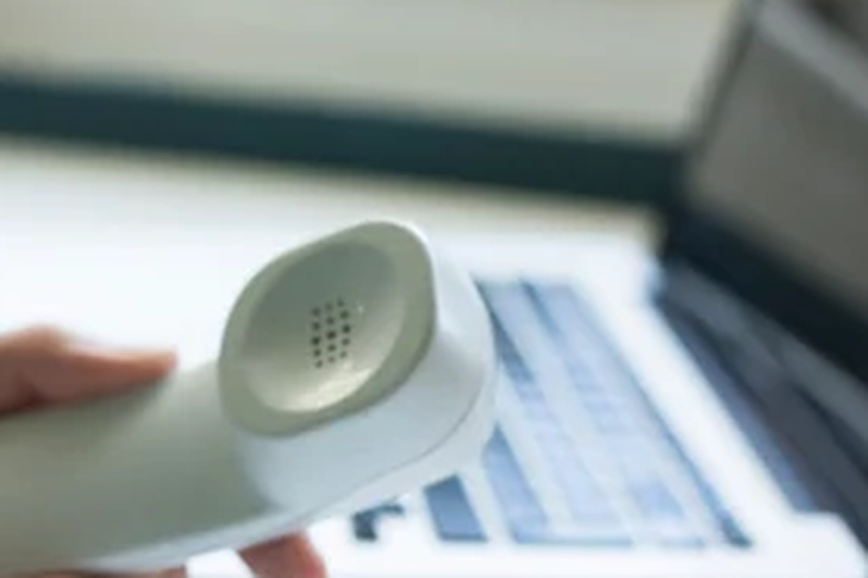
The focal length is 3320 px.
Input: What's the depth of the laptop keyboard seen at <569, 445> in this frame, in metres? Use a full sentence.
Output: Relative to the camera, the laptop keyboard seen at <569, 445> sits at a depth of 0.983 m.
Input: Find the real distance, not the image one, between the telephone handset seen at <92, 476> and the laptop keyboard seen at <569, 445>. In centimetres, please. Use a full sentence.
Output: In the real scene, the telephone handset seen at <92, 476> and the laptop keyboard seen at <569, 445> are separated by 22.1 cm, point to point.
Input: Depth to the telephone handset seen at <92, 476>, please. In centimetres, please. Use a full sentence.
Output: The estimated depth of the telephone handset seen at <92, 476> from the camera is 81.3 cm.
